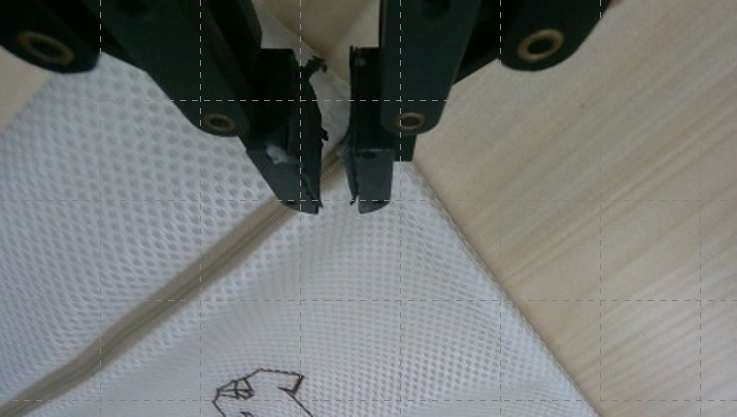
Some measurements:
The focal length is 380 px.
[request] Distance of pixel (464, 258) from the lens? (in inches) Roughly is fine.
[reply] About 6 inches.
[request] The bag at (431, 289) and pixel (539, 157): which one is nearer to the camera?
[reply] Pixel (539, 157).
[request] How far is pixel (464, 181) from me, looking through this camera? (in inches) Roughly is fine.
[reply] About 6 inches.
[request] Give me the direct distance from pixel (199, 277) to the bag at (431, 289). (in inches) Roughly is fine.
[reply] About 4 inches.
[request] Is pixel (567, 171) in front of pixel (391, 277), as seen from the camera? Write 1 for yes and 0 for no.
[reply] 1
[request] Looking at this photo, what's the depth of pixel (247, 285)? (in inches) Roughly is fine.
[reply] About 6 inches.
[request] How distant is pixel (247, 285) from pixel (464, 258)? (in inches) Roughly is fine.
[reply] About 4 inches.
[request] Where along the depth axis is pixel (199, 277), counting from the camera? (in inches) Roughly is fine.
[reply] About 6 inches.
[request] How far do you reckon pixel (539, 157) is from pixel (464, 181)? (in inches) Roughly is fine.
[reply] About 1 inch.
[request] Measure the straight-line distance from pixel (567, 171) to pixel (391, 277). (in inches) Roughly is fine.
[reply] About 3 inches.
